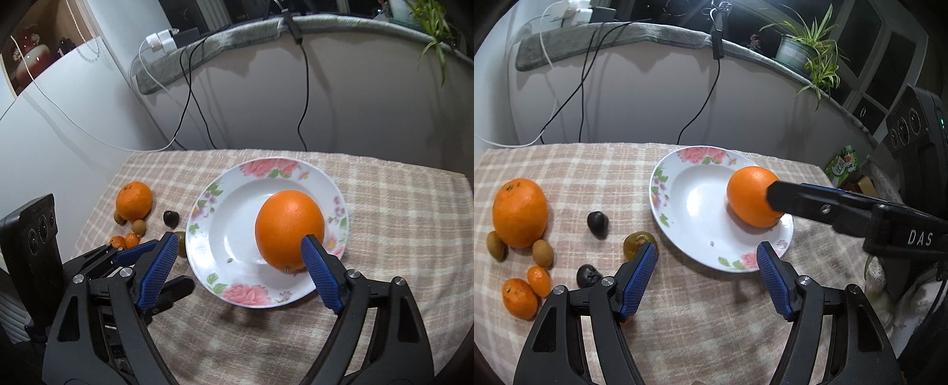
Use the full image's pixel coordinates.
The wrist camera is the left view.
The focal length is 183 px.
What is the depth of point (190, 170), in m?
0.328
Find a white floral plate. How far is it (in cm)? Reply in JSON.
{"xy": [236, 234], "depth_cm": 21.6}
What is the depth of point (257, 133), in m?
0.463
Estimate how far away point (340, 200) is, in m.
0.168
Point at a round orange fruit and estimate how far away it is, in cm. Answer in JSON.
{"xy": [289, 230], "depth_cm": 13.5}
